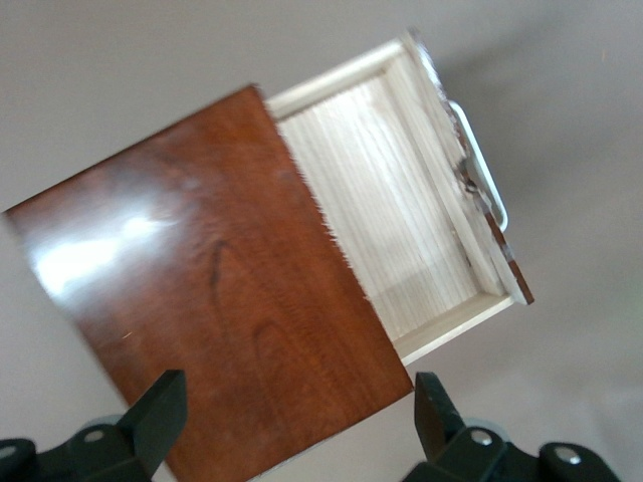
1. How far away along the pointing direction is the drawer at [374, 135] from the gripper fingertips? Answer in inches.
13.1 inches.
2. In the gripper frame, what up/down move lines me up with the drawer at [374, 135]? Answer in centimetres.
17.0 centimetres up.
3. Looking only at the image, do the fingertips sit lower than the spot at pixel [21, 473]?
No.
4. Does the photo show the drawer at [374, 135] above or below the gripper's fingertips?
Above.
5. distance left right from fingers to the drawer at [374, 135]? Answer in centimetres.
7.1 centimetres to the right.
